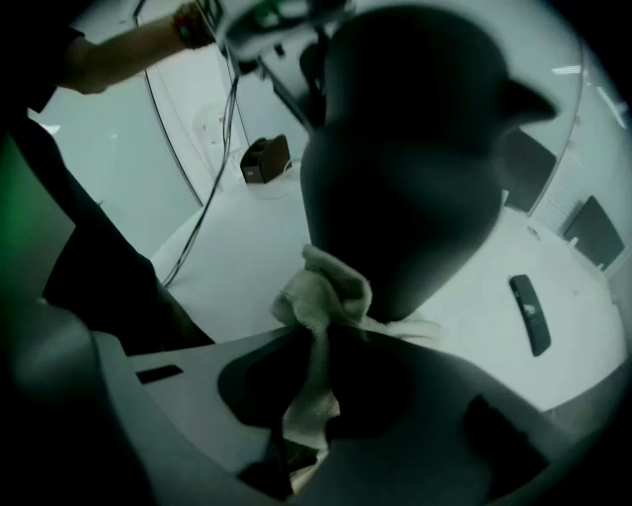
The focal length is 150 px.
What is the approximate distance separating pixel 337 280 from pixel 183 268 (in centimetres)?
33.0

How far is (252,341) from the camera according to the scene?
0.070 metres

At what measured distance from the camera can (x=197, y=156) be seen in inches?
41.24

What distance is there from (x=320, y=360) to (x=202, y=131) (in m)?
1.851

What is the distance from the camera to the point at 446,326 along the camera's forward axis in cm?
14.2

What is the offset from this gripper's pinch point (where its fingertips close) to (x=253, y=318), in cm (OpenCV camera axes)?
(-7.8, 3.6, 7.2)

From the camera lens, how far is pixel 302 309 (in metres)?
0.103

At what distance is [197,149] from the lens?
3.308ft

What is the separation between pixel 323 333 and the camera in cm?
9.7

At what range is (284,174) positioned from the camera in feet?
1.560

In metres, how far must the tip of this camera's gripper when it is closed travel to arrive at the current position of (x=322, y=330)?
0.014

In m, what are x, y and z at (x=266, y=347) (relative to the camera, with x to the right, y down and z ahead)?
(-0.026, 0.048, 0.065)

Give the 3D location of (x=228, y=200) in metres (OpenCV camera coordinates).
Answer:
(-0.282, -0.163, 0.416)

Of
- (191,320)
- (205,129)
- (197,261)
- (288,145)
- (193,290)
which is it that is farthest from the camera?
(205,129)

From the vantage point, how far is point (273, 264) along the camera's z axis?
0.235 metres

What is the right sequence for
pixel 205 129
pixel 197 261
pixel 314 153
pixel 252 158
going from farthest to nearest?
pixel 205 129 > pixel 252 158 > pixel 197 261 > pixel 314 153

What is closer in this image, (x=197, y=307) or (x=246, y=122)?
(x=197, y=307)

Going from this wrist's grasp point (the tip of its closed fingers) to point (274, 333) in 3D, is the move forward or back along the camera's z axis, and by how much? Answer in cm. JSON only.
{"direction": "back", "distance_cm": 2.1}

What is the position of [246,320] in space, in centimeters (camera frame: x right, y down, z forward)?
(-9.5, 9.2, 17.6)

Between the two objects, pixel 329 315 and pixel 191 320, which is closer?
pixel 329 315

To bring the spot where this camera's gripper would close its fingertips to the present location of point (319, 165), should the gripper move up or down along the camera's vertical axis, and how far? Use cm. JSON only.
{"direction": "up", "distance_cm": 10.0}

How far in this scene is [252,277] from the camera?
0.222 m

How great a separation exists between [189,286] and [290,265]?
0.656ft

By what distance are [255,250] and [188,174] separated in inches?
59.34

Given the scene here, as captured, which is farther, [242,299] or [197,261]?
[197,261]

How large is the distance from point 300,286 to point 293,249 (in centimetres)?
14.5

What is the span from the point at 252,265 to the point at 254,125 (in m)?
0.647
